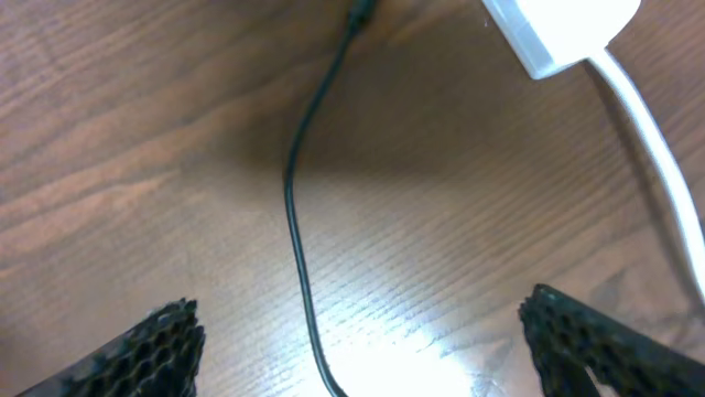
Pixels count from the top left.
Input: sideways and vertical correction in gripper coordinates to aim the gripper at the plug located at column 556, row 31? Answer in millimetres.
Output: Right by 107mm, up by 73mm.
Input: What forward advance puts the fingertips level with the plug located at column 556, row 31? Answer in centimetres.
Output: About 13.3cm.
